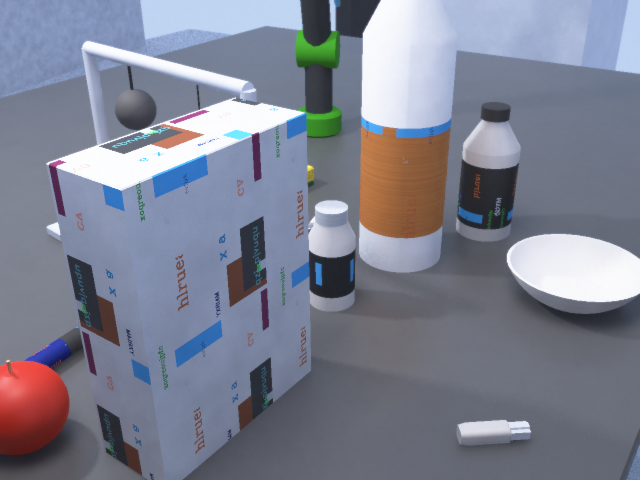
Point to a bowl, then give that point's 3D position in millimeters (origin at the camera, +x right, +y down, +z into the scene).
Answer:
[575,272], at (259, 33, 714)

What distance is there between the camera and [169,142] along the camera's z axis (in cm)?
43.3

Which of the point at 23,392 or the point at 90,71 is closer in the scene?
the point at 23,392

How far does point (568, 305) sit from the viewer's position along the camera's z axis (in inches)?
24.71

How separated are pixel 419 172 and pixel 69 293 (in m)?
0.36

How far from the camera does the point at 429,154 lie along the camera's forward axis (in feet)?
2.21

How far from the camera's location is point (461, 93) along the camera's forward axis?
130.8 centimetres

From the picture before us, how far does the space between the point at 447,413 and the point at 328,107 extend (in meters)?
0.65

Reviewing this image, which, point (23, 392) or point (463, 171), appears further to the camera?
point (463, 171)

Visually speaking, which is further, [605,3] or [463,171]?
[605,3]

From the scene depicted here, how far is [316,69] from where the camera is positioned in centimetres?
105.8

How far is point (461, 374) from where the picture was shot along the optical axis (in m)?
0.58

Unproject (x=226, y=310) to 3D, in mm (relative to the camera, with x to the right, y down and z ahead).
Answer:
(-62, 47, 471)

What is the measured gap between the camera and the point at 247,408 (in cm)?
52.3

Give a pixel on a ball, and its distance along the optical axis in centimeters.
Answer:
[135, 109], 72.2 centimeters

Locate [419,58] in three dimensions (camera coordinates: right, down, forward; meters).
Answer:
(0.088, -0.161, 0.627)

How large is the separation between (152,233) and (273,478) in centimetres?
19.8

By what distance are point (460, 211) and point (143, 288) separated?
474 millimetres

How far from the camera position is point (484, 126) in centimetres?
74.8
